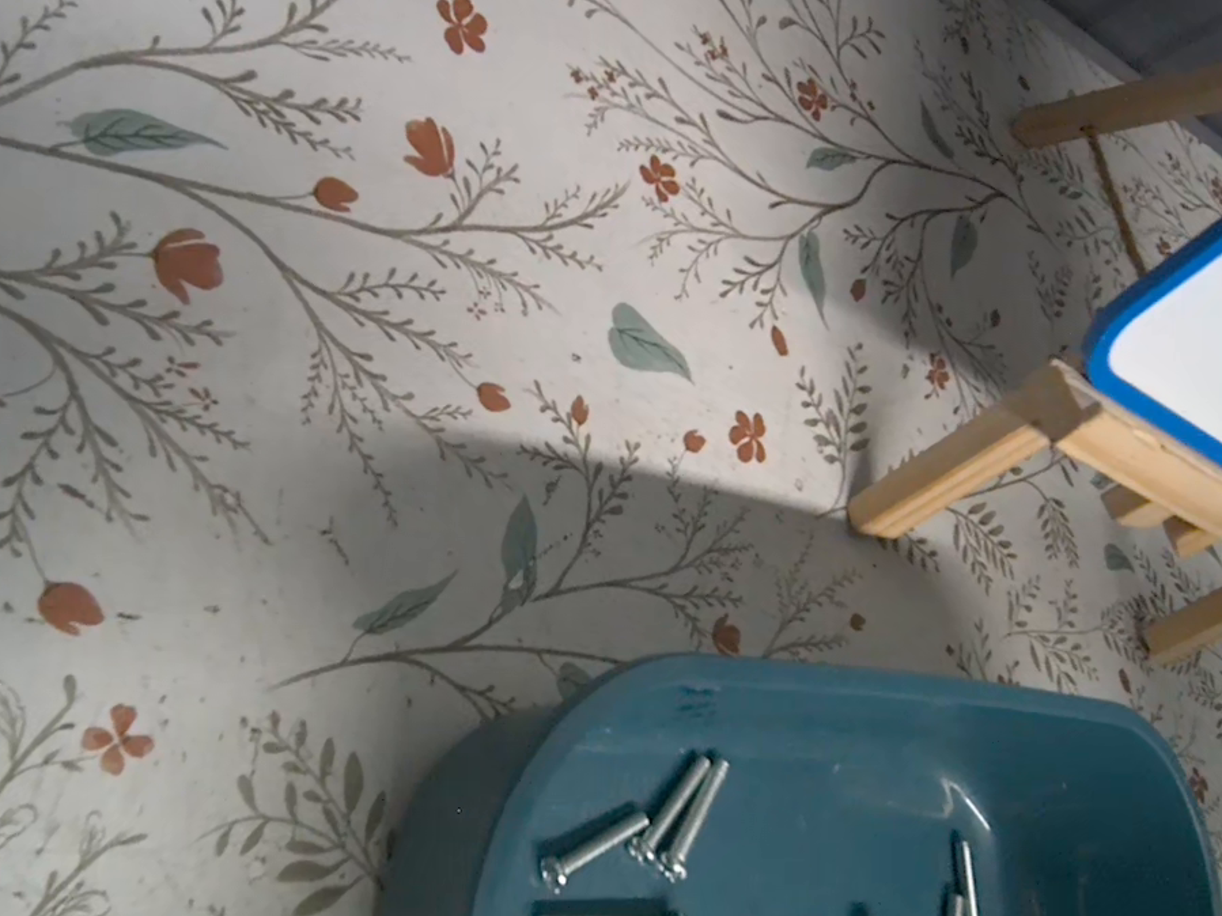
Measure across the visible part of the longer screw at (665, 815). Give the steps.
Real span ≈ 3.0 cm
Edges: (640, 858), (703, 753)
Apparent span = sqrt((703 - 640)^2 + (858 - 753)^2) = 122 px
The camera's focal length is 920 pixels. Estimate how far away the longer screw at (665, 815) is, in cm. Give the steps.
Distance from the camera = focal length * real span / apparent span = 920 * 3.0 / 122 = 22.6 cm
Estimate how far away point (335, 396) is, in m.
0.213
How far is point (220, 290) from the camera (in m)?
0.203
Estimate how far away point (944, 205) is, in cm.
35.9
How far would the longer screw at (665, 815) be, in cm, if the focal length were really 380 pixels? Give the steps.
Distance from the camera = focal length * real span / apparent span = 380 * 3.0 / 122 = 9.3 cm
